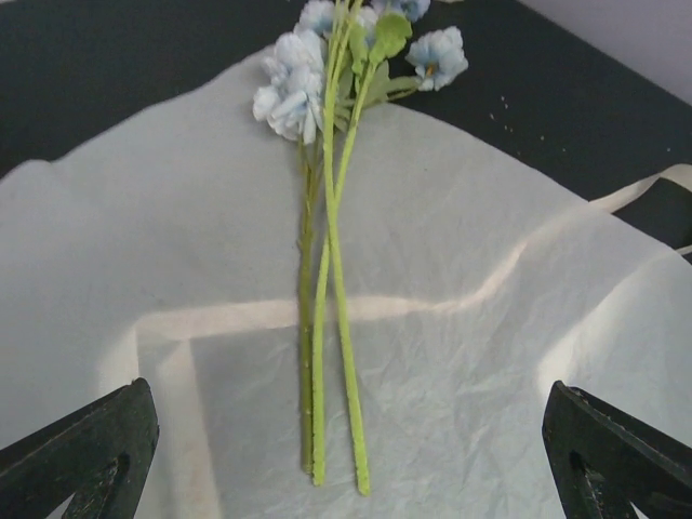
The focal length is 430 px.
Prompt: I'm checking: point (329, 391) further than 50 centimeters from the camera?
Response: No.

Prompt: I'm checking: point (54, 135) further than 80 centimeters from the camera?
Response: No.

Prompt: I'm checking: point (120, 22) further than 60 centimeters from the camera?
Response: No.

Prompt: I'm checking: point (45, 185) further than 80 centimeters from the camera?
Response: No.

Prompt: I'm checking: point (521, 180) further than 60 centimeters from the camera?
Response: No.

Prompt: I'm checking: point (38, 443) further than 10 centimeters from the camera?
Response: No.

